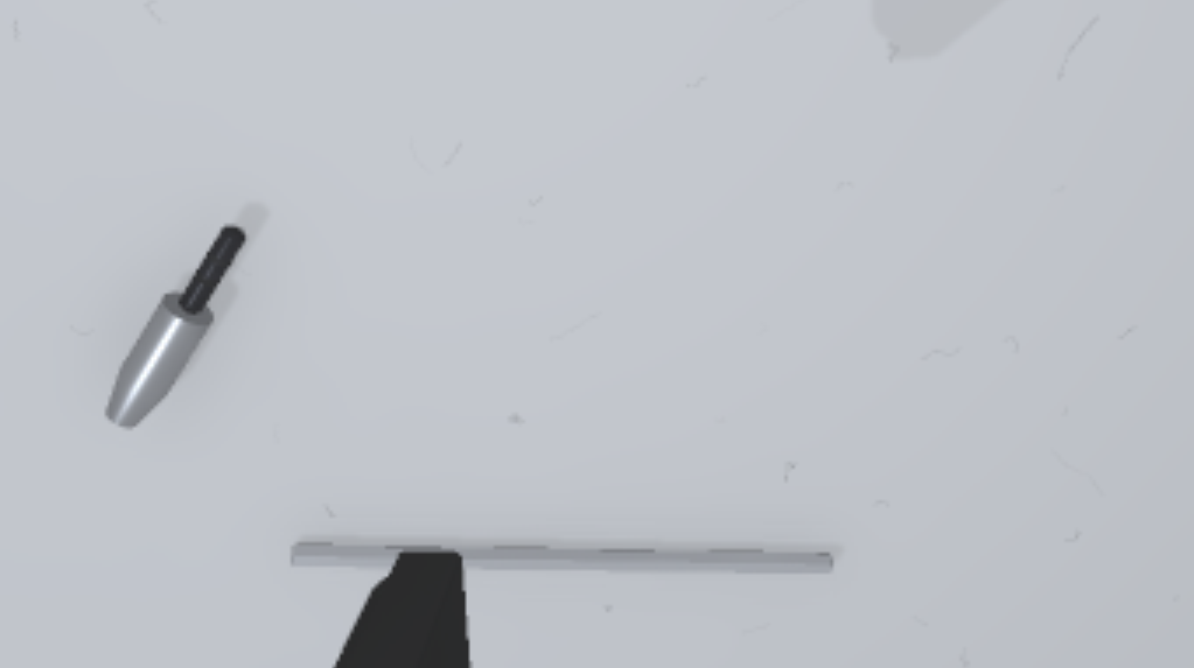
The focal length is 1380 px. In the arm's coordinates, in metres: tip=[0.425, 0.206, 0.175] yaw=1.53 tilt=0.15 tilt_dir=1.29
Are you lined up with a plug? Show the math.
Plug: pixel (169, 337)
Spot straight below the gripper: (765, 268)
Offset right in the picture ~ -0.085 m
Offset up in the picture ~ -0.002 m
Picture right, in the arm's axes = (cos(yaw), sin(yaw)) = (cos(1.53), sin(1.53)) = (0.041, 0.999)
Picture up, in the arm's axes = (-sin(yaw), cos(yaw)) = (-0.999, 0.041)
Move = offset right * picture right + offset up * picture up = -0.085 * (0.041, 0.999) + (-0.002) * (-0.999, 0.041) = (-0.001, -0.085) m
New position = tip + move = (0.425, 0.206) + (-0.001, -0.085) = (0.424, 0.121) m
Distance to move = sqrt((-0.001)**2 + (-0.085)**2) = 0.085 m
Lined up (within 0.02 m)? 0.085 >= 0.02, so no
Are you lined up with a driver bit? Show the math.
Driver bit: pixel (575, 557)
Spot straight below the gripper: (765, 268)
Offset right in the picture ~ -0.031 m
Offset up in the picture ~ -0.046 m
Picture right, in the arm's axes = (cos(yaw), sin(yaw)) = (cos(1.53), sin(1.53)) = (0.041, 0.999)
Picture up, in the arm's axes = (-sin(yaw), cos(yaw)) = (-0.999, 0.041)
Move = offset right * picture right + offset up * picture up = -0.031 * (0.041, 0.999) + (-0.046) * (-0.999, 0.041) = (0.045, -0.033) m
New position = tip + move = (0.425, 0.206) + (0.045, -0.033) = (0.470, 0.173) m
Distance to move = sqrt(0.045**2 + (-0.033)**2) = 0.056 m
Lined up (within 0.02 m)? 0.056 >= 0.02, so no
